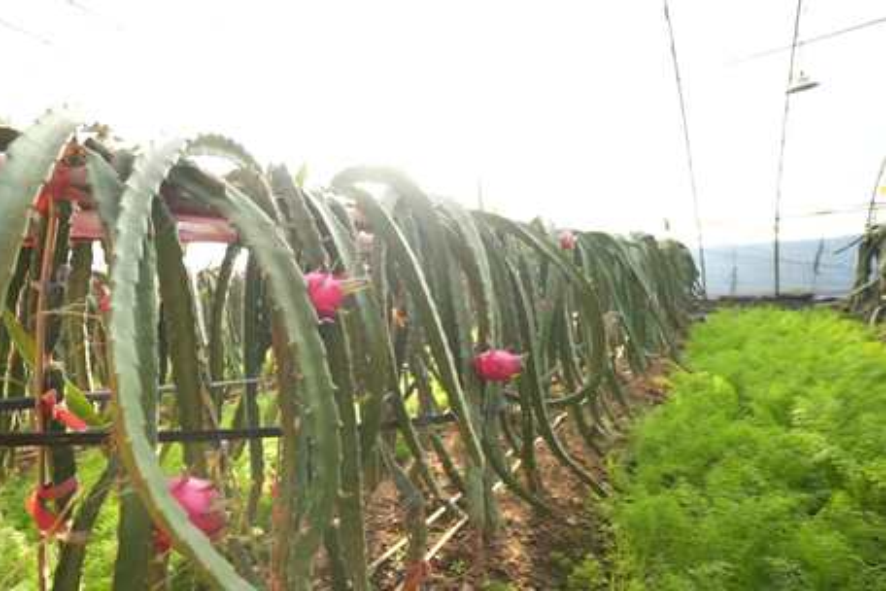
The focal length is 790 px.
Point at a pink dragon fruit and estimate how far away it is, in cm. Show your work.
Position in the image: (195, 508)
Endpoints: (162, 553), (210, 483)
Span in pixels = √((210 − 162)² + (553 − 483)²) = 85 px
Physical span ≈ 11.0 cm
Depth = focal length × physical span ÷ span in pixels = 790 × 11.0 ÷ 85 = 102.2 cm
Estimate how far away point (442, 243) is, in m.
1.30
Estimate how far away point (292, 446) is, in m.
1.08
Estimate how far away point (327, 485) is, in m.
1.06
